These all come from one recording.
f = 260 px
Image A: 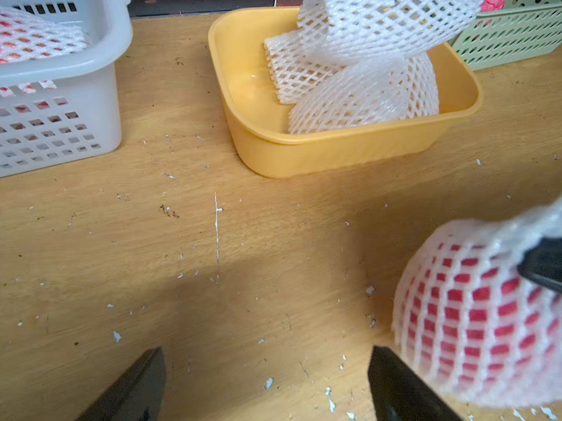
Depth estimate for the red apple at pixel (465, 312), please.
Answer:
12.8 cm
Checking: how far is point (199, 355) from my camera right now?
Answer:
17.2 cm
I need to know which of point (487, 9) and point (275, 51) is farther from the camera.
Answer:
Point (487, 9)
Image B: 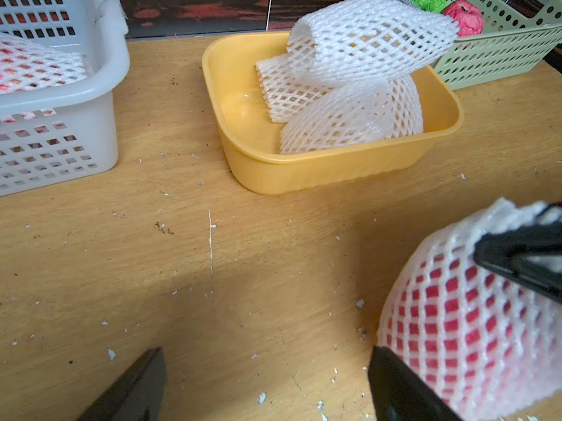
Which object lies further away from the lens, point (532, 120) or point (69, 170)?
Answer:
Point (532, 120)
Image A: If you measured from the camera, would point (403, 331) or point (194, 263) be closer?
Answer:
Point (403, 331)
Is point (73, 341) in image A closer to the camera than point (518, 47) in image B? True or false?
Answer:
True
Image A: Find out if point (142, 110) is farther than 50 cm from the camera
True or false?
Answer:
False
